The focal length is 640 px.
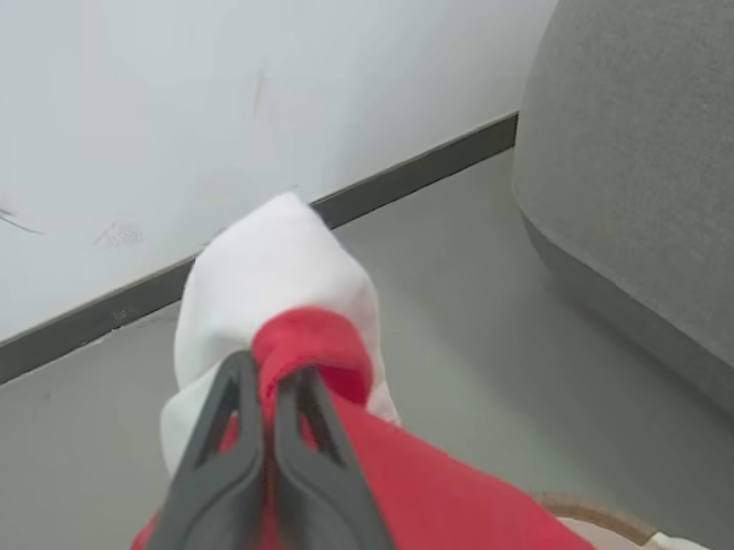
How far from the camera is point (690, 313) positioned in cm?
46.8

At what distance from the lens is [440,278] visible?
71.3cm

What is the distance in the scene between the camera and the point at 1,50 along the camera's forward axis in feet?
1.612

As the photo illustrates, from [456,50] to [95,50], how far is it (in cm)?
39.8

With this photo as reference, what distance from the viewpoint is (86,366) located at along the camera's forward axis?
0.645 m

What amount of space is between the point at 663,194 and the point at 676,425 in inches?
8.71

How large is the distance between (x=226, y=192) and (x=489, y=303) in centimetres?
29.9

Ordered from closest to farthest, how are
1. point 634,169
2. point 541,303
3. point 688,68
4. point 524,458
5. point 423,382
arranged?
point 688,68 < point 634,169 < point 524,458 < point 423,382 < point 541,303

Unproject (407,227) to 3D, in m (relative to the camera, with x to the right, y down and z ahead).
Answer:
(0.046, -0.055, 0.779)

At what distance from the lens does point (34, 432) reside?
1.920 feet

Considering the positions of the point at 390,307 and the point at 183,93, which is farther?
the point at 390,307

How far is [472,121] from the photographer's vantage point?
2.704 ft

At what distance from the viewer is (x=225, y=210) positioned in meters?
0.691

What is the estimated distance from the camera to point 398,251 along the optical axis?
0.751 meters

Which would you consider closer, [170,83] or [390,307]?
[170,83]

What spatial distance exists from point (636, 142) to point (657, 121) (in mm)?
21

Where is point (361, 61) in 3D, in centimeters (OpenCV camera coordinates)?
(-0.7, -22.2, 68.8)

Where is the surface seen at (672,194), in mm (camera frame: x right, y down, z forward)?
(195, -50, 441)

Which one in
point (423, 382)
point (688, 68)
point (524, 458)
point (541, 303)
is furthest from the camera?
point (541, 303)

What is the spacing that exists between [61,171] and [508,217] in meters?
0.492

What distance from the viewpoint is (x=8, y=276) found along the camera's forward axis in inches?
23.19

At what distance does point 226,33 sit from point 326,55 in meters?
0.111
